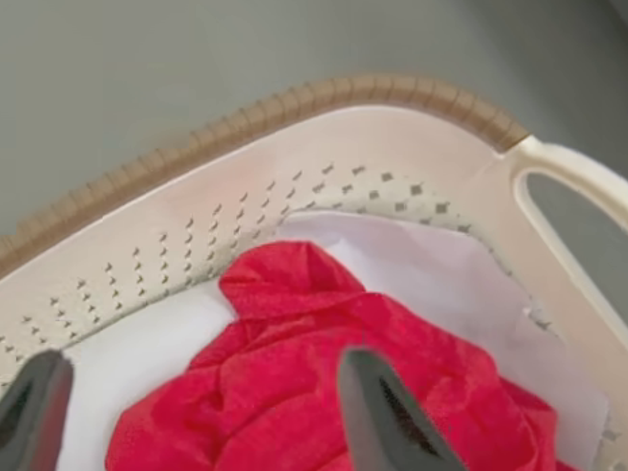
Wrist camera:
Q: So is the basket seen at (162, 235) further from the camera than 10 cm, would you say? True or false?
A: True.
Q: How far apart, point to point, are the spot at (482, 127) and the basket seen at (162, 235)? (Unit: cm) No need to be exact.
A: Measured in 3D, the distance from the spot at (482, 127) to the basket seen at (162, 235) is 12 cm.
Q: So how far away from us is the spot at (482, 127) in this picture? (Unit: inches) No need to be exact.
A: The camera is separated from the spot at (482, 127) by 10 in.
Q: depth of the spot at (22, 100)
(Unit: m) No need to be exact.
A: The spot at (22, 100) has a depth from the camera of 0.38 m.
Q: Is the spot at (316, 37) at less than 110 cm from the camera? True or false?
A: True.
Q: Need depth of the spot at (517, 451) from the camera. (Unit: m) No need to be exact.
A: The estimated depth of the spot at (517, 451) from the camera is 0.25 m.
